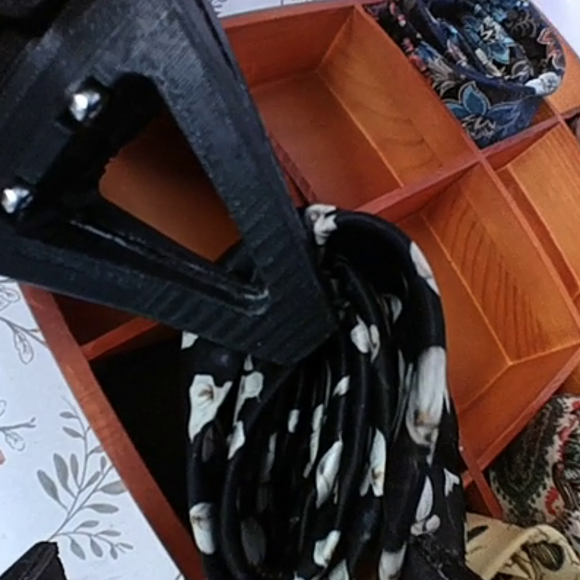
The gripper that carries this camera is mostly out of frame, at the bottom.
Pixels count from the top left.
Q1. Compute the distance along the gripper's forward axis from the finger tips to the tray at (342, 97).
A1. approximately 18.0 cm

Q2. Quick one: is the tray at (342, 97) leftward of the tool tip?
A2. no

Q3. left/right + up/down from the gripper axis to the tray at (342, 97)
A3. right: 5.4 cm, up: 8.7 cm

